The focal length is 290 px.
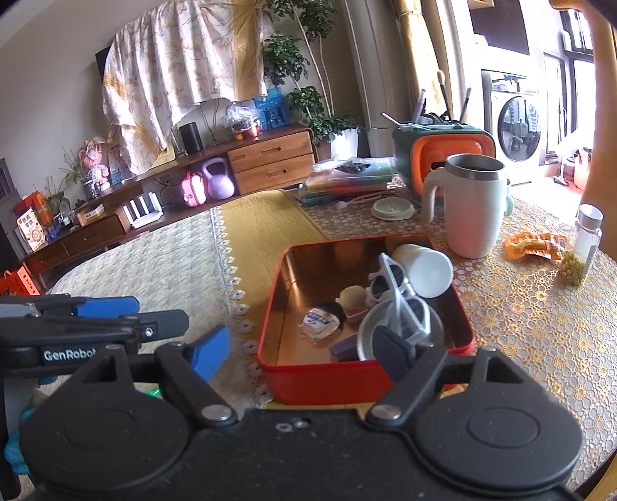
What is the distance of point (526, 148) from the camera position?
150.4cm

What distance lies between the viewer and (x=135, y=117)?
1487 millimetres

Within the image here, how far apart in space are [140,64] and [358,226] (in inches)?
72.88

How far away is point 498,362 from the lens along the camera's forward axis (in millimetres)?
72

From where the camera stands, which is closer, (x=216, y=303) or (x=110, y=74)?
(x=216, y=303)

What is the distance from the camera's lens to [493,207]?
0.995 feet

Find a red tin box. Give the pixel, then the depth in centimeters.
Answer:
[319, 379], 21.4 centimeters

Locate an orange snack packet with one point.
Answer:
(536, 244)

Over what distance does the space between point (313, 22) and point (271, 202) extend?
1.456 meters

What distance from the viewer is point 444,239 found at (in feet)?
1.361

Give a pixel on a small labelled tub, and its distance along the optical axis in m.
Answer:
(319,321), 0.298 m

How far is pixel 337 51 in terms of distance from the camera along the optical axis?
1.468 meters

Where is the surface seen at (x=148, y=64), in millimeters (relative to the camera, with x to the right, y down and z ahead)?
(-1004, -1293, 1336)

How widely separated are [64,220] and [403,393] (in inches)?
99.33

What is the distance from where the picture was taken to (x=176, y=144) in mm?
1734

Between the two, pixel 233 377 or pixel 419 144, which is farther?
pixel 419 144

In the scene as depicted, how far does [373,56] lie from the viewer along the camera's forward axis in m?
1.332

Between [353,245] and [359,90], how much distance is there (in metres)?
1.670

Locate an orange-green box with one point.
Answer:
(443,153)

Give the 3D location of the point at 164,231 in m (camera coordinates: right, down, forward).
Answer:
(-0.353, -0.080, 0.674)

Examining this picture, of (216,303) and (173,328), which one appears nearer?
(173,328)

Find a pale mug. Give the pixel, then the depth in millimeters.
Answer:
(470, 208), 320 millimeters

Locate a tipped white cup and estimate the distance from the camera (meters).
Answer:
(424, 269), 0.247 meters
